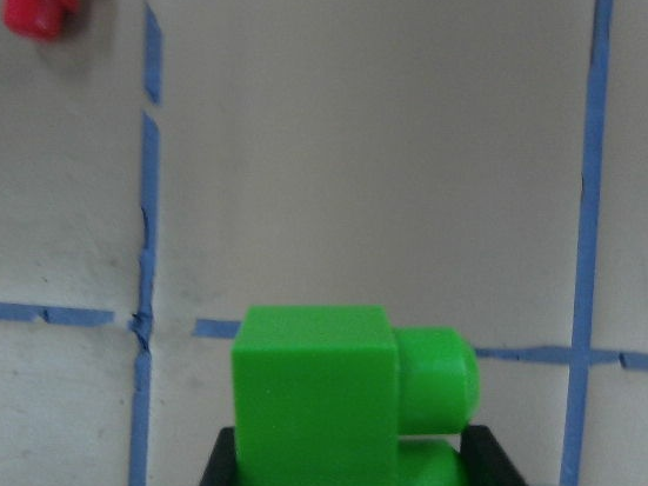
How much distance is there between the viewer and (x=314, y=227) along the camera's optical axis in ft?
0.987

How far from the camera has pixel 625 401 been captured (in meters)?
0.297

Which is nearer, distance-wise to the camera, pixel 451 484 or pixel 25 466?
pixel 451 484

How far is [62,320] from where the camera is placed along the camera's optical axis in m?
0.307

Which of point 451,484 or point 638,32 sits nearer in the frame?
point 451,484

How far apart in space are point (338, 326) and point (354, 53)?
20.0cm

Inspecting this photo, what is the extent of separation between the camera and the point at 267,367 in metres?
0.127

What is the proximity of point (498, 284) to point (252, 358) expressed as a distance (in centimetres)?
20.4

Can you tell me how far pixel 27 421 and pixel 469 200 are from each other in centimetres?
28.0

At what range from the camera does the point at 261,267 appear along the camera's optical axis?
302 mm

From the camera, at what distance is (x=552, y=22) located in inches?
11.55

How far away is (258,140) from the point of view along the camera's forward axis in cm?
30.0

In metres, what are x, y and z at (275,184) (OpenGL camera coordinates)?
(-0.027, 0.032, -0.301)

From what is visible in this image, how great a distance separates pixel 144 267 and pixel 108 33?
130mm

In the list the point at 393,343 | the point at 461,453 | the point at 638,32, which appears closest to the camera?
the point at 393,343

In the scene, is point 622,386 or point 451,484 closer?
point 451,484

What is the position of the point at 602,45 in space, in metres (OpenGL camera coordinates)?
(0.147, 0.104, -0.293)

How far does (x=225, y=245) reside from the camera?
30.3cm

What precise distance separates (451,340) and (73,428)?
0.255 meters

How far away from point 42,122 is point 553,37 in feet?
0.925

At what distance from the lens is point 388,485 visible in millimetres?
130

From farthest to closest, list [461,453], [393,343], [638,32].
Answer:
[638,32], [461,453], [393,343]

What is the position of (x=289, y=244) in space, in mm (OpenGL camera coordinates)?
(-19, -1, -301)
